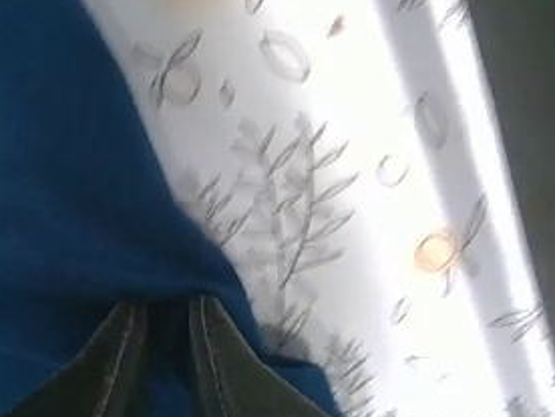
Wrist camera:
**Question:** What's the depth of pixel x=61, y=313 in this frame, in metres?
**Answer:** Somewhere near 0.142 m.

**Question:** What's the distance to pixel x=232, y=33 from the camera position, in metres?
**Answer:** 0.133 m, roughly.

**Question:** i need the depth for pixel x=302, y=176
Answer in metres.
**Answer:** About 0.149 m from the camera.

**Question:** Can you tell if pixel x=212, y=341 is closer to the camera than pixel x=401, y=389?
**Answer:** yep

**Question:** Has pixel x=3, y=119 got more than 0.3 m of space between it and the camera?
**Answer:** nope

